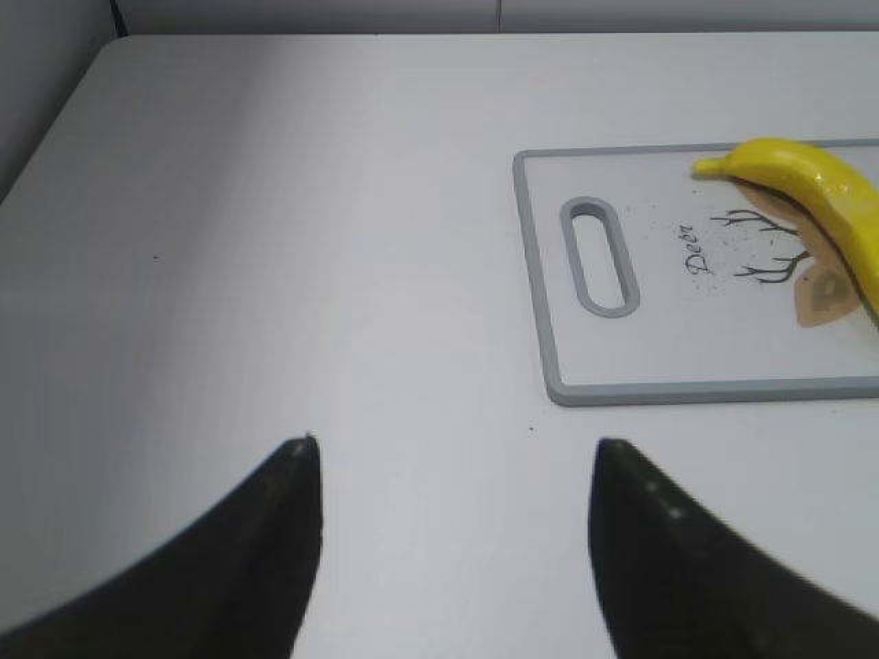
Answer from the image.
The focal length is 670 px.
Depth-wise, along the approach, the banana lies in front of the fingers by 36.4 cm.
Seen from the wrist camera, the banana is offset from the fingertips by 24.5 cm to the right.
